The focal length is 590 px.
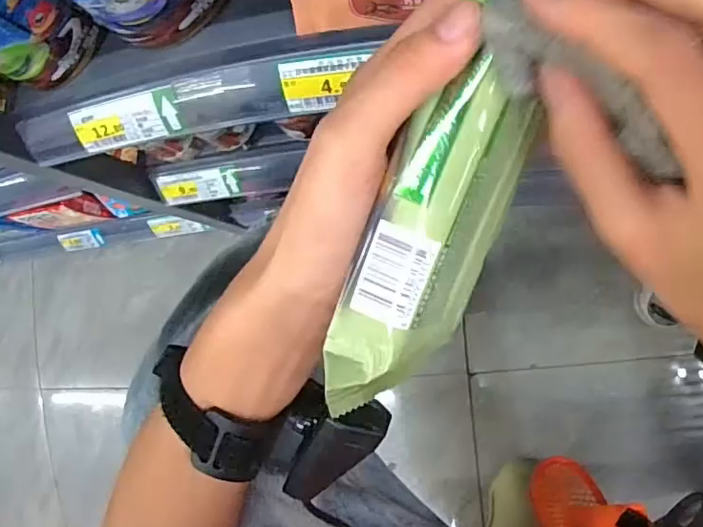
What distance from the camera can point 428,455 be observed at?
0.78 metres

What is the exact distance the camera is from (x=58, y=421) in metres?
0.90

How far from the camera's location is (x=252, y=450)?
24.6 cm

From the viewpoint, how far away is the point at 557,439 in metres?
0.74

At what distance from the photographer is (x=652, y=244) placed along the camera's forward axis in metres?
0.17

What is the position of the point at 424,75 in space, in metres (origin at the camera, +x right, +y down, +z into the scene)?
(0.020, -0.056, 0.170)

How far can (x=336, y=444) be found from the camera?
26.1 centimetres

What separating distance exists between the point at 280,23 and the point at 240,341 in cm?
19.7

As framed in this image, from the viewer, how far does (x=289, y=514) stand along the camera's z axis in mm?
321

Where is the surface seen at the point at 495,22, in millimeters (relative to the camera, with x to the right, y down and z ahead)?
(37, -68, 153)

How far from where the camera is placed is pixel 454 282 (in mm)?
209

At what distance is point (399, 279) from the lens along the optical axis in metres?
0.20

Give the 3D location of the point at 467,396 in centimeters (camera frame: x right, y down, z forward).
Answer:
(15.3, 17.9, 76.7)
